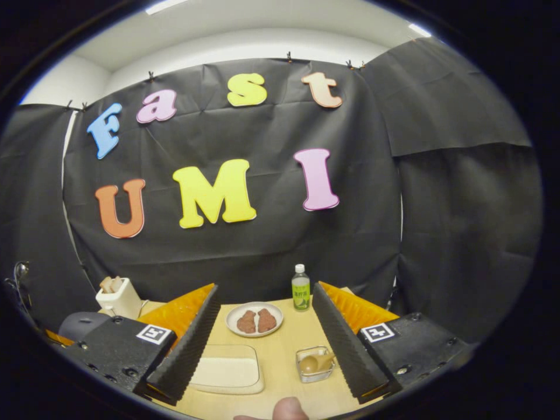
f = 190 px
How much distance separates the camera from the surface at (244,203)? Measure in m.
0.781 meters.
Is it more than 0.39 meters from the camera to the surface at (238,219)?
Yep.
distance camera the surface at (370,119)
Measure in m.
0.830 meters.
